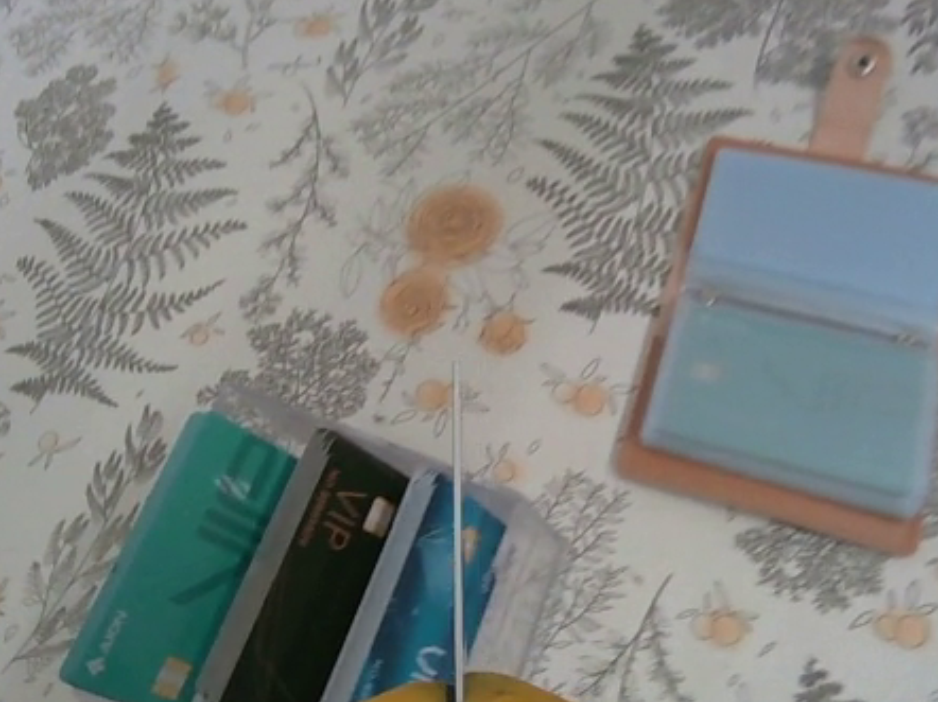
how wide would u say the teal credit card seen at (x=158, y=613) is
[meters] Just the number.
0.036

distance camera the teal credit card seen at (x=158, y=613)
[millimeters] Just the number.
242

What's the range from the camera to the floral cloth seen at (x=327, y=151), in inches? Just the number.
15.0

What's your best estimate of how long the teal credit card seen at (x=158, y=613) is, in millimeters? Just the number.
86

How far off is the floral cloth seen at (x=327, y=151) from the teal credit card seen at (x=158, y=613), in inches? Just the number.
9.0

